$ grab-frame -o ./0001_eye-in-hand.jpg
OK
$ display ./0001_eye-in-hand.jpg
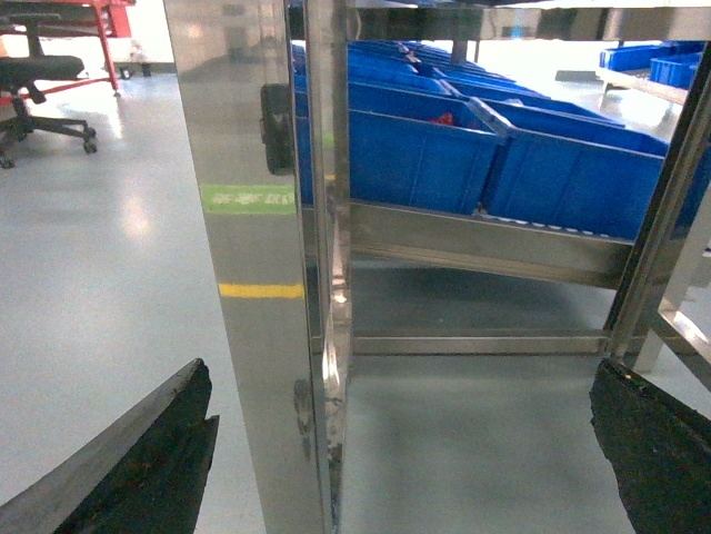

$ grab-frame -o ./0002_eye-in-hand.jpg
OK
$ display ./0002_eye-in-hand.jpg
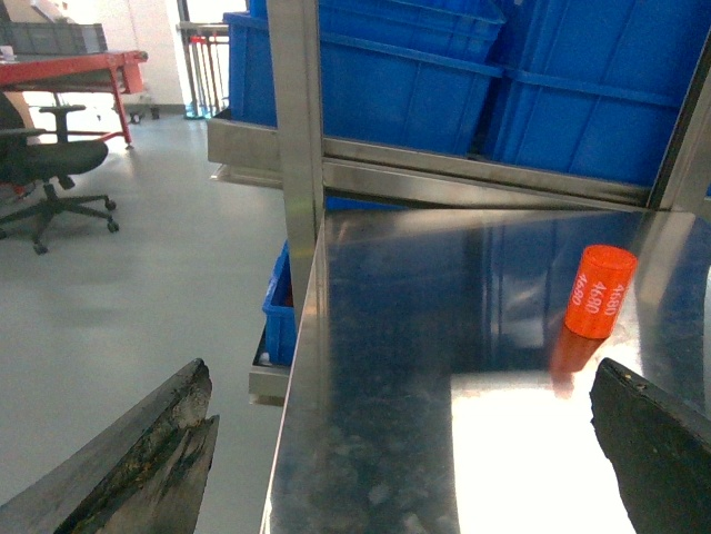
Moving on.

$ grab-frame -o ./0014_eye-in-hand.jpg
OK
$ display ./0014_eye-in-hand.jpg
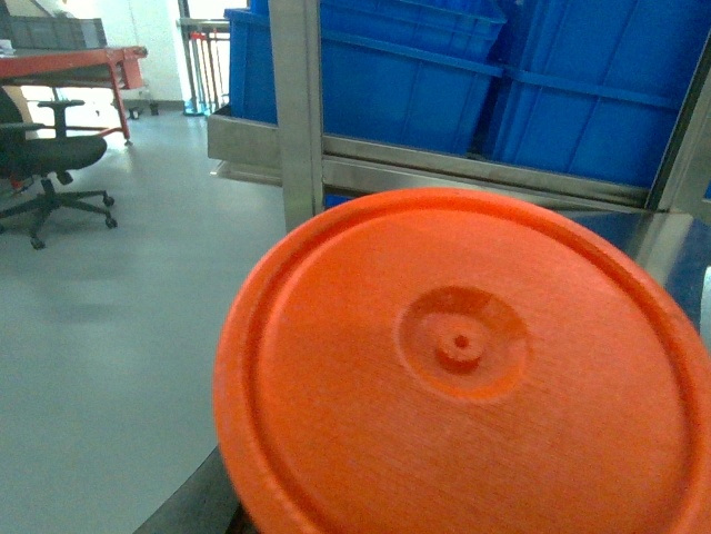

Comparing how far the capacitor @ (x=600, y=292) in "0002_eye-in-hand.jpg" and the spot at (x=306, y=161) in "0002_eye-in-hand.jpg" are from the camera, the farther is the spot at (x=306, y=161) in "0002_eye-in-hand.jpg".
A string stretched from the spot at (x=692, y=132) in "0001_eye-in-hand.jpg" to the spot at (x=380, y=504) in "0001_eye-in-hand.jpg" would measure 75.7 centimeters.
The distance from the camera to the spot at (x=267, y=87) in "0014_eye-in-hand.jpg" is 75.5 centimeters.
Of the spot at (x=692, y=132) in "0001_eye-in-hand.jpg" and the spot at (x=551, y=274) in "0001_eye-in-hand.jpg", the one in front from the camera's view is the spot at (x=692, y=132) in "0001_eye-in-hand.jpg".
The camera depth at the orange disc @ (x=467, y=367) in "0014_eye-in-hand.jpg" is 8.1 centimeters.
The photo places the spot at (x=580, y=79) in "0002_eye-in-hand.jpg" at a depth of 72.8 centimeters.
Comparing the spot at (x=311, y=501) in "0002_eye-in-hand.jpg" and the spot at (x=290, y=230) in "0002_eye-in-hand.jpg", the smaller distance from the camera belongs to the spot at (x=311, y=501) in "0002_eye-in-hand.jpg".
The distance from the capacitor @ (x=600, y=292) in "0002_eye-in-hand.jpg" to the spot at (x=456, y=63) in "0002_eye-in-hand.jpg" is 50.7 centimeters.
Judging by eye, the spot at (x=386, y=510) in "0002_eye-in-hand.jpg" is 29.2 centimeters from the camera.
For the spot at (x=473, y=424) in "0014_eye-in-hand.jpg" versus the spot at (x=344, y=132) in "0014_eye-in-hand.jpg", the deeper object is the spot at (x=344, y=132) in "0014_eye-in-hand.jpg".
